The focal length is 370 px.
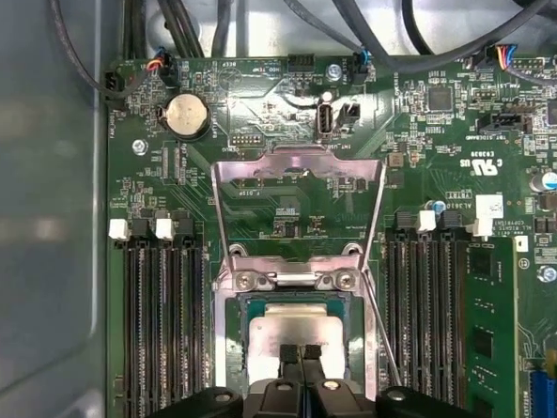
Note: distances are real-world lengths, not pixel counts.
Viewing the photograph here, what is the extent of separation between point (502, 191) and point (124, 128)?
18.5cm

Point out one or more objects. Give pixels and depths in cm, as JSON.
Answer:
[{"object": "thin metal rod", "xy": [384, 340], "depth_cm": 17.3}, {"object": "cpu cover", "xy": [263, 167], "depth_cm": 17.6}, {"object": "green memory module", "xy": [492, 336], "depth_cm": 15.1}]

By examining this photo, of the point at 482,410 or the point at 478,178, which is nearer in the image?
the point at 482,410

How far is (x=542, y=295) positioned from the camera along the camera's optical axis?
0.175 m

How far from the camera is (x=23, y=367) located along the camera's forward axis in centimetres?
12.3

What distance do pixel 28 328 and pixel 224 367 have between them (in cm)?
8.3

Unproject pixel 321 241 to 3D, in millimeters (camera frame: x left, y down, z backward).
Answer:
(-21, 16, -178)

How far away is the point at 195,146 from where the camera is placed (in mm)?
181

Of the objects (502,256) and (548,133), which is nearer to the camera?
(502,256)

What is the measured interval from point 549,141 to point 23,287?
233mm

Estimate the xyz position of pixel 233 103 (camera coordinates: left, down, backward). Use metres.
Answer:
(0.022, -0.051, -0.182)

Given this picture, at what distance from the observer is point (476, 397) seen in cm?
15.9

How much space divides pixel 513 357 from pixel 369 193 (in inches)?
3.42

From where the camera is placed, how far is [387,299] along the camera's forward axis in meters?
0.174

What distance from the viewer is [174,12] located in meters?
0.195

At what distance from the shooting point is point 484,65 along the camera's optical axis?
180mm

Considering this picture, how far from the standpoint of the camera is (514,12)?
197 mm

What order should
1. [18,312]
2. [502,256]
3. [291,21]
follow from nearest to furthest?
1. [18,312]
2. [502,256]
3. [291,21]
